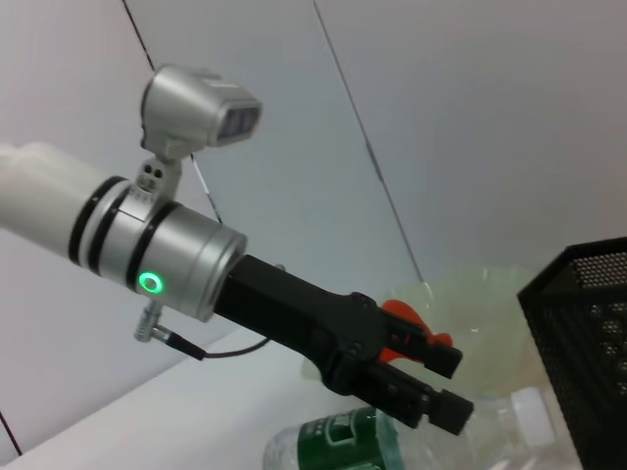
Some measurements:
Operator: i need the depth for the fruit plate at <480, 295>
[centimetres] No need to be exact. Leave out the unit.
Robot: 57
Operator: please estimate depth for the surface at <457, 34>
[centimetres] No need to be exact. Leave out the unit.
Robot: 54
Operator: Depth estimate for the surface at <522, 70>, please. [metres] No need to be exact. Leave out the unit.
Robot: 0.51
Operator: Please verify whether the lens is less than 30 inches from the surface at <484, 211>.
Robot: yes
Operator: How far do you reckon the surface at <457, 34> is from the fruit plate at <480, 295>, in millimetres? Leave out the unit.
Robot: 241
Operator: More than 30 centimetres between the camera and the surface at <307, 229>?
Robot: yes
